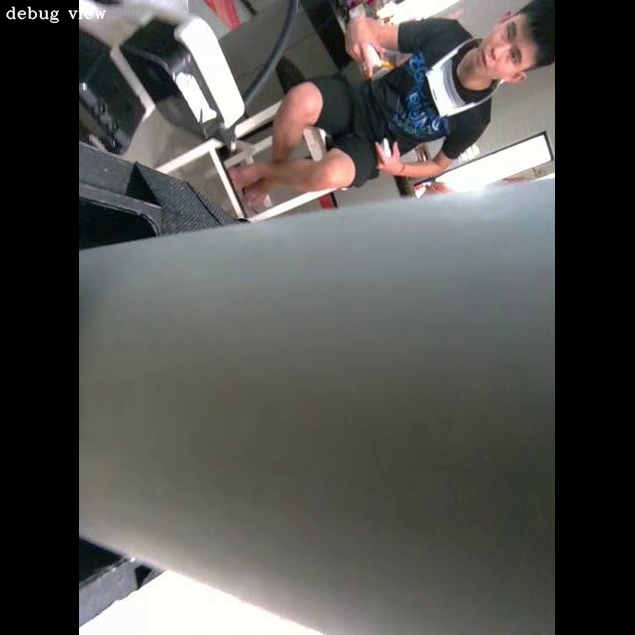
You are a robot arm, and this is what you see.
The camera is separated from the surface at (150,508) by fifty-five millimetres.
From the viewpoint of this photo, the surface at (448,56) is one thousand one hundred fifty-four millimetres away.
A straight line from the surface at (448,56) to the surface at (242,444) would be one thousand three hundred ninety-six millimetres long.
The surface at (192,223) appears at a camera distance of seventy-three millimetres.
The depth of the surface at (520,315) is forty-one millimetres.
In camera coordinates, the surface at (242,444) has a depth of forty-nine millimetres.
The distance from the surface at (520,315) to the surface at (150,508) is fifty-three millimetres.
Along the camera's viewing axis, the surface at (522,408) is forty millimetres out.
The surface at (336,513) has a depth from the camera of forty-five millimetres.
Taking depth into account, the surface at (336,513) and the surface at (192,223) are fifty-four millimetres apart.
